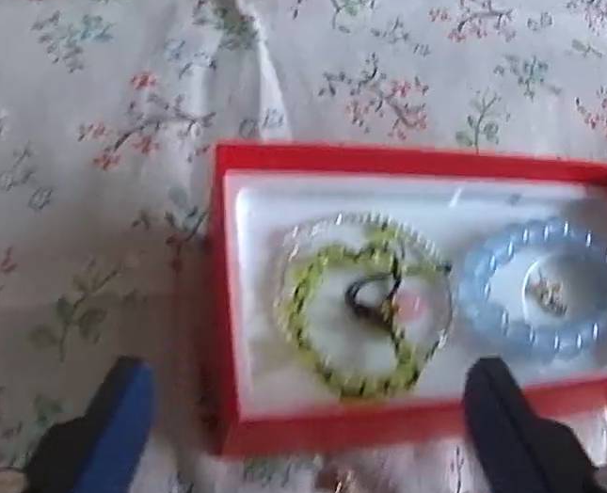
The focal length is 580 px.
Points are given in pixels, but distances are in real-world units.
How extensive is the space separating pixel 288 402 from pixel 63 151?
0.481 feet

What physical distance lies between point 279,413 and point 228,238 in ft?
0.177

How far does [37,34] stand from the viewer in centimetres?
26.1

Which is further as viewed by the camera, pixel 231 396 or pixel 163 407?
pixel 163 407

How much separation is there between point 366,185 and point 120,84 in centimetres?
12.5

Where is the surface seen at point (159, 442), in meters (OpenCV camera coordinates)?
(-0.049, 0.067, 0.185)

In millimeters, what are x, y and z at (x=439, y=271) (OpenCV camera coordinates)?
(49, 9, 203)

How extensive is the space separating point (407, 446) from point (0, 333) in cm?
15.5

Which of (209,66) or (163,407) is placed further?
(209,66)

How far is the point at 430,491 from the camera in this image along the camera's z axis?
0.197m

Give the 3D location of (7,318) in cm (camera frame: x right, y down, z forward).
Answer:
(-10.9, 2.7, 19.2)

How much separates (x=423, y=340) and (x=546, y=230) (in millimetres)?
73

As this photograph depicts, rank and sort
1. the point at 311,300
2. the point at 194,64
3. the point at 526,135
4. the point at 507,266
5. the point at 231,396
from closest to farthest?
the point at 231,396
the point at 311,300
the point at 507,266
the point at 194,64
the point at 526,135

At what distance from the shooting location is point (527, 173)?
0.727 ft

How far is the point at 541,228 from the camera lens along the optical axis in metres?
0.216

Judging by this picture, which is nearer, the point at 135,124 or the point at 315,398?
the point at 315,398

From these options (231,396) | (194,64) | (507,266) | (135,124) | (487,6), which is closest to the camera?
(231,396)

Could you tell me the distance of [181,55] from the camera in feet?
0.870

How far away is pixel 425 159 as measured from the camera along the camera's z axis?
207mm

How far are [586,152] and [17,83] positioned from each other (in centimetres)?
30.1

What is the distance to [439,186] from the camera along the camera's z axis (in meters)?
0.215

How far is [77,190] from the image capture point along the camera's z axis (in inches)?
8.81

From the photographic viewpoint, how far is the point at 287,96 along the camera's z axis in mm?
270
